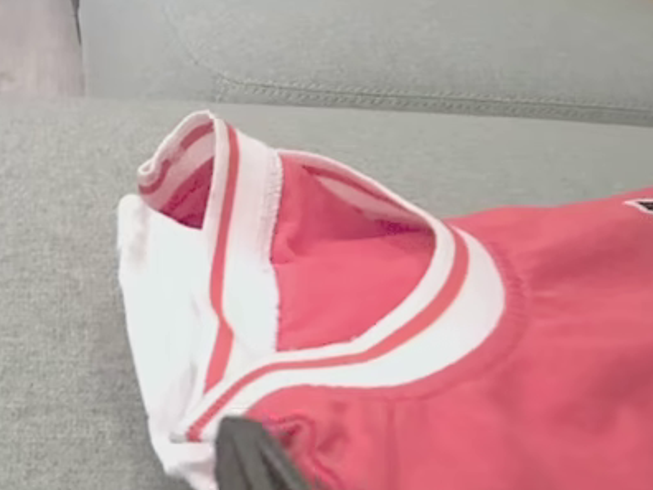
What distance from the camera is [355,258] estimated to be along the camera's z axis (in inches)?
8.64

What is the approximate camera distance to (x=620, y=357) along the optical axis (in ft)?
0.609

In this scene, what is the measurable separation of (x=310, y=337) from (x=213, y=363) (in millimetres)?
23

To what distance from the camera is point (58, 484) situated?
16.5cm

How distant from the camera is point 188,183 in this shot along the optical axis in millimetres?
241

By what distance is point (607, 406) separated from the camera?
17.4cm

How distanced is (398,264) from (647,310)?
0.055m

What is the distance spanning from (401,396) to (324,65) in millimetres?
502

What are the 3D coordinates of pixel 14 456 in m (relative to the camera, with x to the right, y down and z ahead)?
(-0.067, 0.046, 0.168)

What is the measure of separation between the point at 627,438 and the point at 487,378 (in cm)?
2.6

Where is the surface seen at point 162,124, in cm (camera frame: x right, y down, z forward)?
(-7.0, -5.3, 36.7)

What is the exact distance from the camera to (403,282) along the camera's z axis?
20.5 cm

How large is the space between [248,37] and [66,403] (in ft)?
1.668

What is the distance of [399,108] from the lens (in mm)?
641

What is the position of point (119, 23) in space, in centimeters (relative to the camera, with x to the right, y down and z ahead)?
(-22.1, -24.3, 91.0)

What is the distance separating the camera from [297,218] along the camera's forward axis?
236 mm

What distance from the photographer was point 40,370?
0.195m
